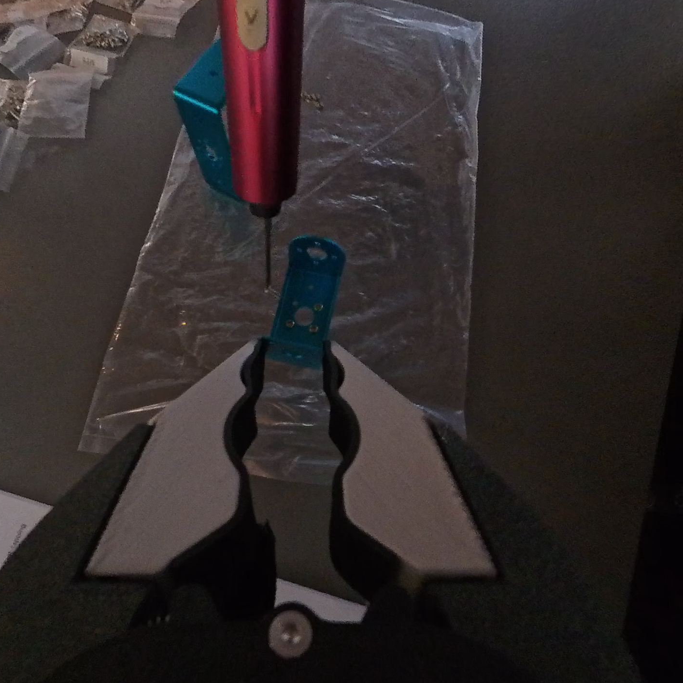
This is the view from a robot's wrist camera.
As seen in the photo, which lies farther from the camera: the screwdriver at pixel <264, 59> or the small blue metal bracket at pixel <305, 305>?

small blue metal bracket

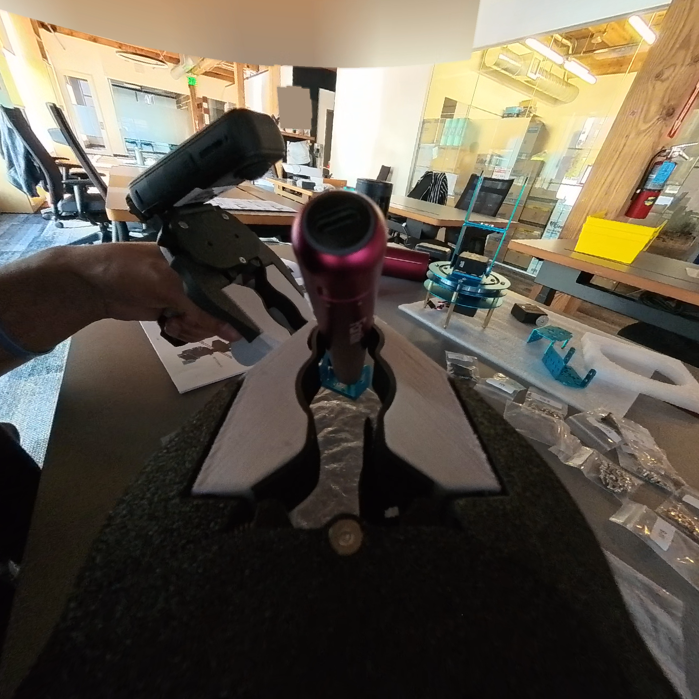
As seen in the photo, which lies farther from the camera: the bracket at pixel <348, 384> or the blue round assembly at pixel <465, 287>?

blue round assembly

